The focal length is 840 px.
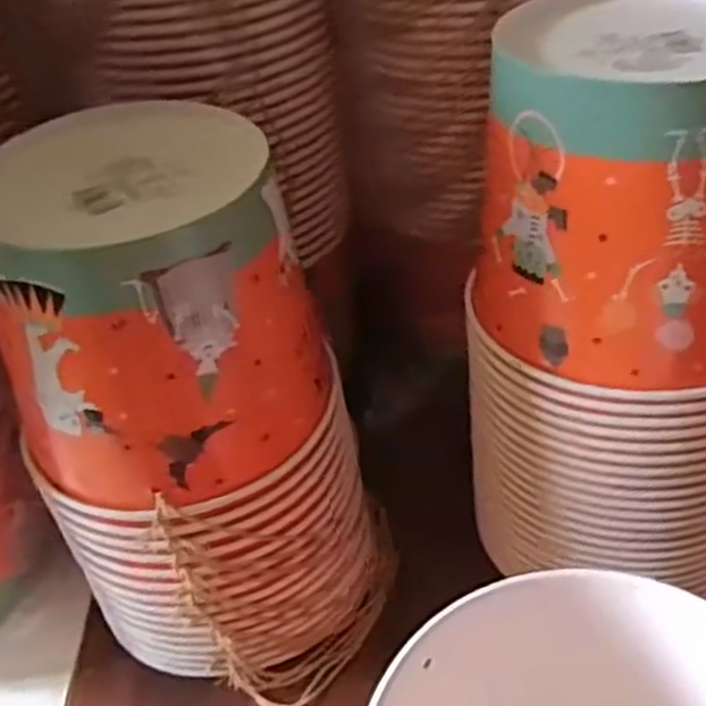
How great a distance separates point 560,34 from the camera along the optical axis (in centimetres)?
36.3

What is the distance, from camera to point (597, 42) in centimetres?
35.8

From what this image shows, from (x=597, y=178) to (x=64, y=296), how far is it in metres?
0.21

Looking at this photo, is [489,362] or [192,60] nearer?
[489,362]

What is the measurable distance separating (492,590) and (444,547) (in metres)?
0.33

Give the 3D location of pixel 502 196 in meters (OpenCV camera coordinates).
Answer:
(0.065, -0.068, 0.360)

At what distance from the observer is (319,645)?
1.579ft

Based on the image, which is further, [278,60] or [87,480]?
[278,60]

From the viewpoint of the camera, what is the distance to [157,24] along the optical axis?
1.528 ft

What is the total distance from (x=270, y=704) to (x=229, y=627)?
52mm

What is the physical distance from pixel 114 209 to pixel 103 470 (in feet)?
0.38

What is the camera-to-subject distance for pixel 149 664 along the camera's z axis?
0.48 m

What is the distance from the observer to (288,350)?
0.41m

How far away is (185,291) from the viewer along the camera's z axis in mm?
345

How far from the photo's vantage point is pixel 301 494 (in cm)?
43.5

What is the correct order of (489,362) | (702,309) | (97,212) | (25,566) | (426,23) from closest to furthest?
(702,309) → (97,212) → (489,362) → (426,23) → (25,566)

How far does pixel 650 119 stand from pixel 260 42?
27.8 centimetres

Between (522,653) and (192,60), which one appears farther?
(192,60)

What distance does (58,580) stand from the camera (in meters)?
0.53

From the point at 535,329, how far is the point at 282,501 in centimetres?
15.5

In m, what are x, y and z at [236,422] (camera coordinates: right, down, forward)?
(-0.054, 0.032, 0.395)

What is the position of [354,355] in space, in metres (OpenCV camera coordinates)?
(0.002, 0.002, 0.642)

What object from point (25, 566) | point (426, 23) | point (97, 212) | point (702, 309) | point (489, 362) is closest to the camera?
point (702, 309)
